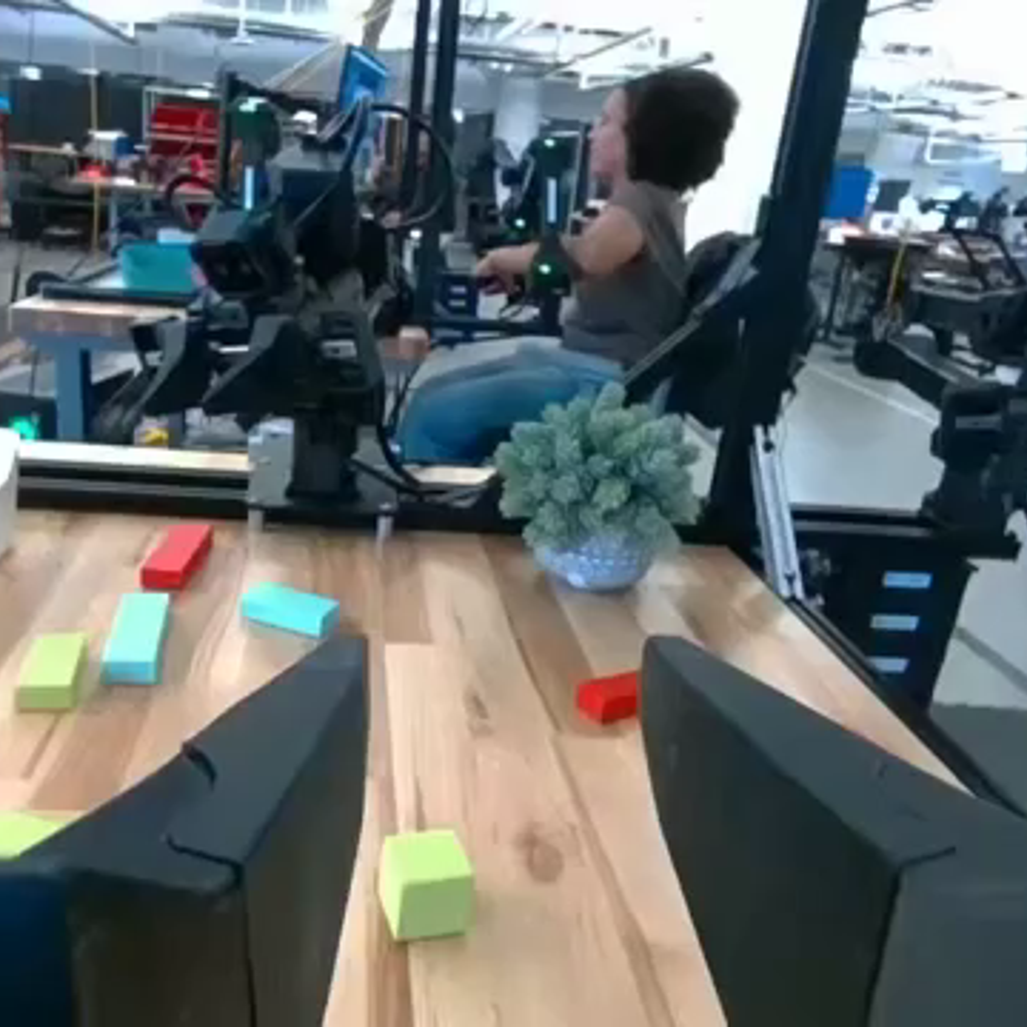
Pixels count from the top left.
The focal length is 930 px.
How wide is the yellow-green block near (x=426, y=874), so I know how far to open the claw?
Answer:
1.4 inches.
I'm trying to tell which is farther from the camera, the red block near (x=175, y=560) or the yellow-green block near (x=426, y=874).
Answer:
The red block.
